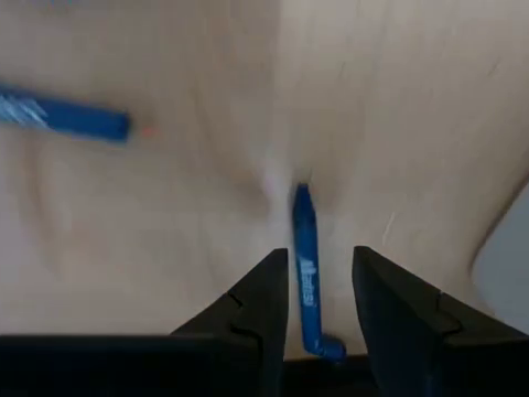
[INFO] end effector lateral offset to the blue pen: 0.2 centimeters left.
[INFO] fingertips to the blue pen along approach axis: 1.4 centimeters.
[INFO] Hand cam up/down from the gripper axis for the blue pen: Down.
